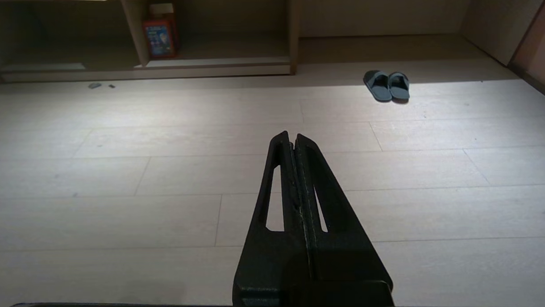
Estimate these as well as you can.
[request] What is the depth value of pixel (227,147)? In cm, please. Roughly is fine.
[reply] 115
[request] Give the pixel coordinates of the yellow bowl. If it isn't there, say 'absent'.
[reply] absent
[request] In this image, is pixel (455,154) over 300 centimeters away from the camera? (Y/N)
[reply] N
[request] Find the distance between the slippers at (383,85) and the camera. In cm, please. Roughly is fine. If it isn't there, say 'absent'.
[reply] 145
